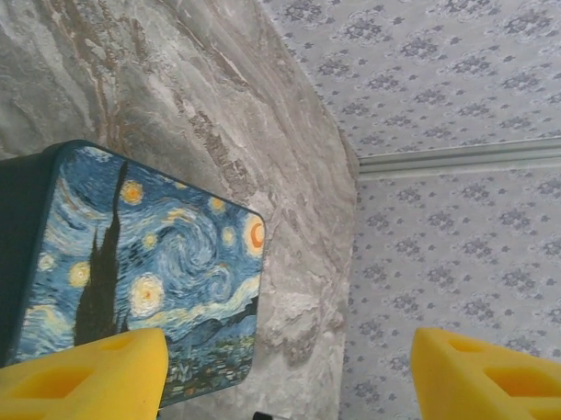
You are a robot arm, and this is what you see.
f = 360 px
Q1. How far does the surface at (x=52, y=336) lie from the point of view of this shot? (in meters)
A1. The depth of the surface at (x=52, y=336) is 0.150 meters.

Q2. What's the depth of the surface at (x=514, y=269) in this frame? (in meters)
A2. The distance between the camera and the surface at (x=514, y=269) comes out to 0.647 meters.

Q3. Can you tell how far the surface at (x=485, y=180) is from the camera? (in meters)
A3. The z-distance from the camera to the surface at (x=485, y=180) is 0.726 meters.

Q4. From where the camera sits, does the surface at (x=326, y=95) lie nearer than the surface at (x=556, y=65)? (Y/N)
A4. N

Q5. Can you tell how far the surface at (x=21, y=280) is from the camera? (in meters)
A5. The distance from the camera to the surface at (x=21, y=280) is 0.141 meters.

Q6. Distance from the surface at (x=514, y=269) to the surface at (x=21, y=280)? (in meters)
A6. As the crow flies, the surface at (x=21, y=280) to the surface at (x=514, y=269) is 0.736 meters.

